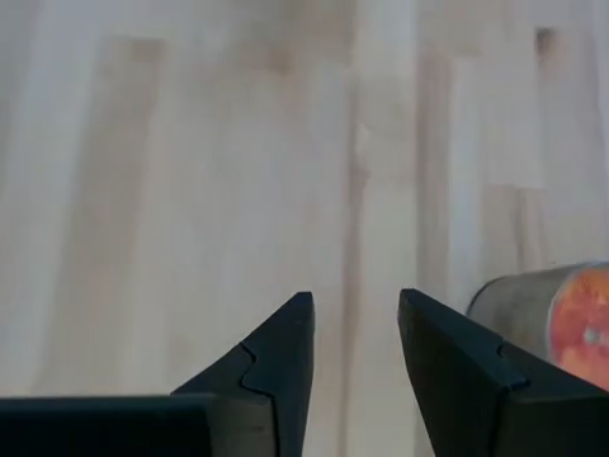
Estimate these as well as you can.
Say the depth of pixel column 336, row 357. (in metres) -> 0.256 metres
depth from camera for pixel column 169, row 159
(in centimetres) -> 28.1 centimetres
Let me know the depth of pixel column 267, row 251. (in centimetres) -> 26.9 centimetres
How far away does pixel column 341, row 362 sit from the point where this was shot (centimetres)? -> 25.5 centimetres
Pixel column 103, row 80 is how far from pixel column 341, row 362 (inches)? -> 9.9 inches
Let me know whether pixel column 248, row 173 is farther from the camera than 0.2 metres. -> yes
